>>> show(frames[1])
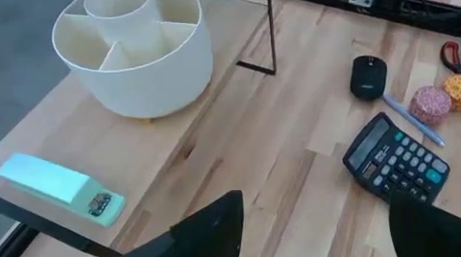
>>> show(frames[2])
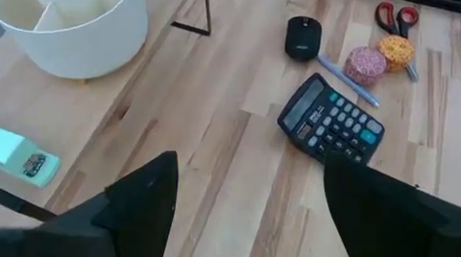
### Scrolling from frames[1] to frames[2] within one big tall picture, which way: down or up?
Down

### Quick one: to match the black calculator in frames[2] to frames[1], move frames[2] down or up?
Down

